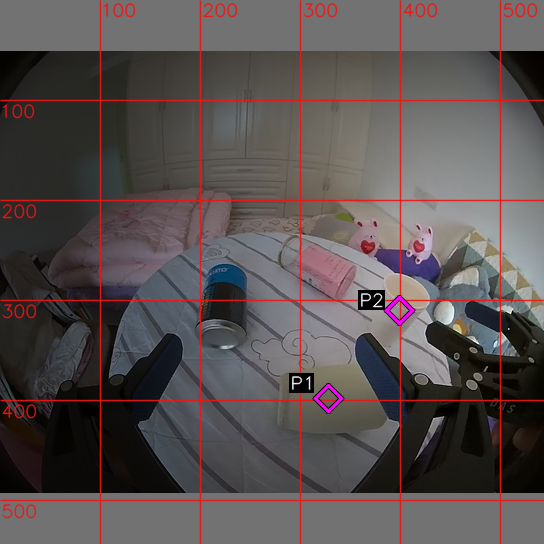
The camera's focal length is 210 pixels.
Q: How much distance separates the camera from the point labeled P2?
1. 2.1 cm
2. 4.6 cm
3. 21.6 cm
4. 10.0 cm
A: 3
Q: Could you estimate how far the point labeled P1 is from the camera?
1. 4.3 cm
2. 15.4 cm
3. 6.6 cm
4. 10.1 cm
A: 2
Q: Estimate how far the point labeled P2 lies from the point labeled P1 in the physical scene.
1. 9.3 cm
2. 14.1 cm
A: 2
